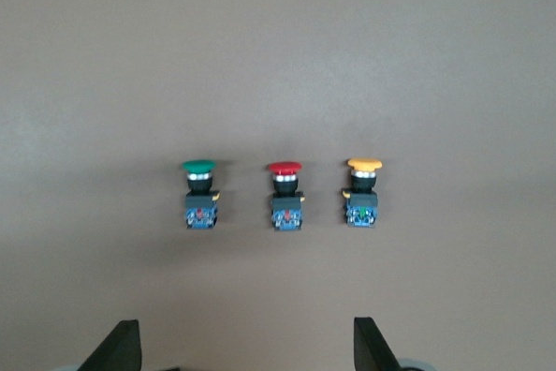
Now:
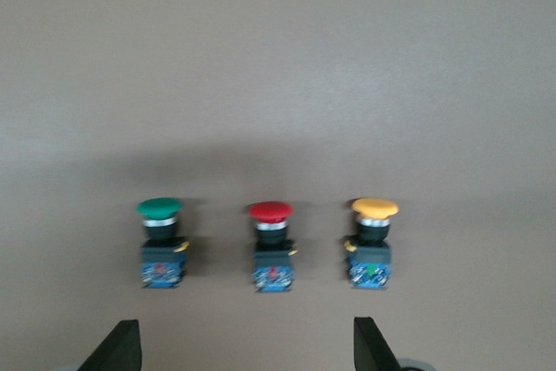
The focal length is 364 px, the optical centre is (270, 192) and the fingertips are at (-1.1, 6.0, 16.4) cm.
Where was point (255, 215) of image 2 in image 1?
[272, 171]
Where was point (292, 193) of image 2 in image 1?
[301, 154]
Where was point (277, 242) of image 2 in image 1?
[290, 190]
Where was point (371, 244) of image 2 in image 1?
[361, 191]
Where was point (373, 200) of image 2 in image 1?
[364, 159]
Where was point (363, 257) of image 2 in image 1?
[356, 202]
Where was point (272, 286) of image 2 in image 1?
[287, 225]
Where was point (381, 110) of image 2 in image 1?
[369, 89]
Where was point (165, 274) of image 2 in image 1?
[203, 218]
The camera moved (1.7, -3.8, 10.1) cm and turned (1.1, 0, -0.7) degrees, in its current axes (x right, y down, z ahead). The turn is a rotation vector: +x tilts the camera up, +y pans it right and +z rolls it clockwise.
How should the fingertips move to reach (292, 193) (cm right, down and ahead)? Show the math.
Match in image 1: (301, 154)
Lens distortion: small
Corrected for the turn = (301, 154) rotated by (-1.1, 0, 0.7) degrees = (301, 161)
Shift in y = 161 - 193 = -32 px
Pixels from centre = 161 - 192 = -31 px
Depth = (focal length * move down - pixels from centre * move ahead) / shift = (364 * (-3.8) - (-31) * 10.1) / (-32) = (-1383.2 - (-313.1)) / (-32) = -1070.1 / (-32) = 33.4 cm
Right of the camera = (x - centre x) * depth / focal length = (292 - 270) * 33.4 / 364 = 2.0 cm
Down from the camera = (y - centre y) * depth / focal length = (193 - 192) * 33.4 / 364 = 0.1 cm
Offset = (right, down, depth) - fingertips = (2.0, 0.1, 33.4) - (-1.1, 6.0, 16.4) = (3.1, -5.9, 17.0) cm
If I closed now, would that point be between the fingertips? no
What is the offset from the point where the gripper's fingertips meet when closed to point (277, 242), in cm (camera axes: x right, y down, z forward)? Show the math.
Match in image 1: (290, 190)
Lens distortion: small
Corrected for the turn = (290, 190) rotated by (-1.1, 0, 0.7) degrees = (290, 197)
Shift in y = 197 - 242 = -45 px
Pixels from centre = 197 - 192 = 5 px
Depth = (focal length * move down - pixels from centre * move ahead) / shift = (364 * (-3.8) - 5 * 10.1) / (-45) = (-1383.2 - 50.5) / (-45) = -1433.7 / (-45) = 31.9 cm
Right of the camera = (x - centre x) * depth / focal length = (277 - 270) * 31.9 / 364 = 0.6 cm
Down from the camera = (y - centre y) * depth / focal length = (242 - 192) * 31.9 / 364 = 4.4 cm
Offset = (right, down, depth) - fingertips = (0.6, 4.4, 31.9) - (-1.1, 6.0, 16.4) = (1.7, -1.6, 15.5) cm
If I closed now, would that point be between the fingertips? no
